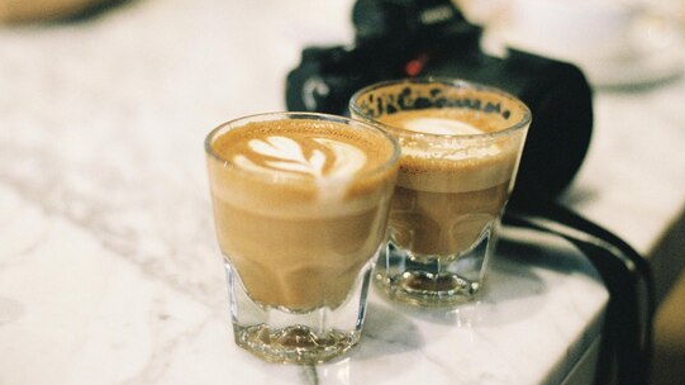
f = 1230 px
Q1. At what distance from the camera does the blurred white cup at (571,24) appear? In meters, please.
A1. 0.824 meters, roughly.

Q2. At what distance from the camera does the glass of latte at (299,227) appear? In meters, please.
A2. 0.456 meters, roughly.

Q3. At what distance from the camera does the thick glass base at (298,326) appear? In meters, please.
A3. 0.484 meters, roughly.

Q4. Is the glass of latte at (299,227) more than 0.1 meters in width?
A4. Nope.

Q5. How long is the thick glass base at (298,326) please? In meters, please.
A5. My estimate is 0.051 meters.

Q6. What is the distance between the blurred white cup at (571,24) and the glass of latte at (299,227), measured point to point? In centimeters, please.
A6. roughly 41.8 centimeters

